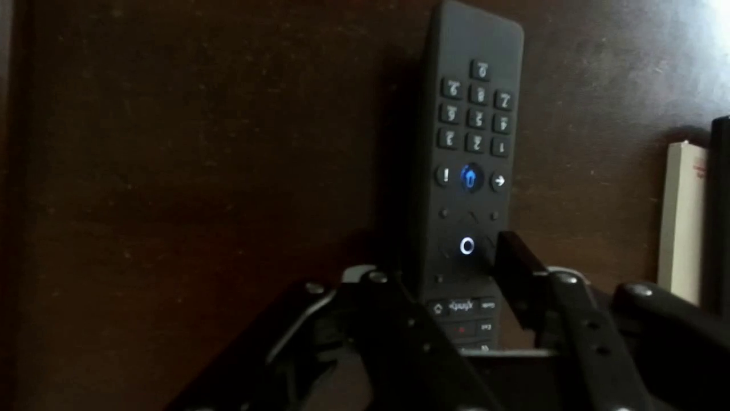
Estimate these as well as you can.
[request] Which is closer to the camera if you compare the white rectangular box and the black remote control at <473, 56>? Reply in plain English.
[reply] Between the white rectangular box and the black remote control at <473, 56>, the one closer to the camera is the black remote control.
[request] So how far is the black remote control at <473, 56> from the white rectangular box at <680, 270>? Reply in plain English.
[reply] The segment joining the black remote control at <473, 56> and the white rectangular box at <680, 270> has a length of 0.176 meters.
